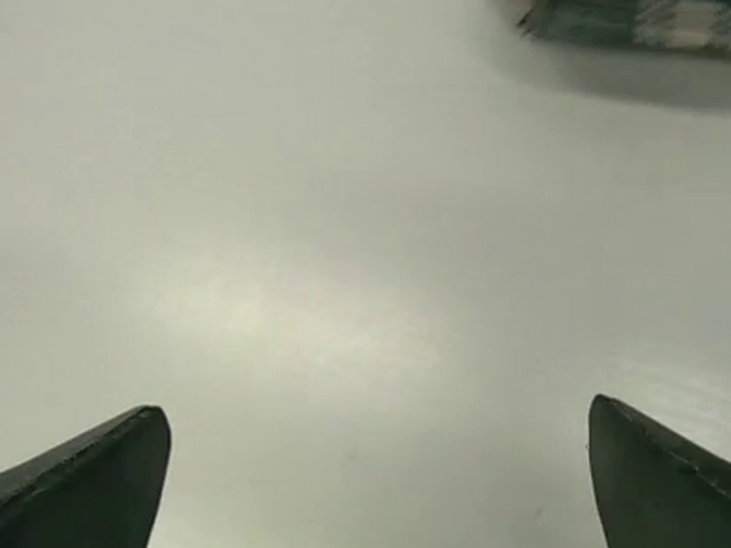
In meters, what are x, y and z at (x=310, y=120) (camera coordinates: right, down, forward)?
(-0.029, -0.081, 0.390)

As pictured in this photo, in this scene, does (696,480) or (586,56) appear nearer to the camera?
(696,480)

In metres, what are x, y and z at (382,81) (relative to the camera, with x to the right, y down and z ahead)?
(0.009, -0.100, 0.383)

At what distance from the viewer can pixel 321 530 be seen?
1.088ft

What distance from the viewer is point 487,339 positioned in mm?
332

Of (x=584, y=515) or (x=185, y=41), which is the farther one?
(x=185, y=41)

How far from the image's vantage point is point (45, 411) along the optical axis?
390mm

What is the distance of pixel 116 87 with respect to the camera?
0.43 m

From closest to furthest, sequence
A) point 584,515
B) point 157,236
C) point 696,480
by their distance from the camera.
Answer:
point 696,480 → point 584,515 → point 157,236

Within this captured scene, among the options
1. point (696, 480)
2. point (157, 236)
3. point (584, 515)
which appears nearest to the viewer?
point (696, 480)

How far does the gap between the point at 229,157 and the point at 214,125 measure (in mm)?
22

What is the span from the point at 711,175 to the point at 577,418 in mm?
126

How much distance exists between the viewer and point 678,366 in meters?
0.30

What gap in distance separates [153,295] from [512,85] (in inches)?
8.43

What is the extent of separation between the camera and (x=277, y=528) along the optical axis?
0.34 meters

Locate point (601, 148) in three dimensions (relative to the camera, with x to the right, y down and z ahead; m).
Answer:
(0.111, -0.060, 0.340)

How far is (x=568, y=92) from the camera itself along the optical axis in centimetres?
35.2

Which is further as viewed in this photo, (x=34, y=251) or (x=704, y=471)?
(x=34, y=251)

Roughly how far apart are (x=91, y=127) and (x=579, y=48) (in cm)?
27.5

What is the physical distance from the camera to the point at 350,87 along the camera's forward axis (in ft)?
1.27

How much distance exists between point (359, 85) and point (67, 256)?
0.19 meters

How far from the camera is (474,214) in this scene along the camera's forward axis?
35.0 cm

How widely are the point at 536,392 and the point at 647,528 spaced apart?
0.21m
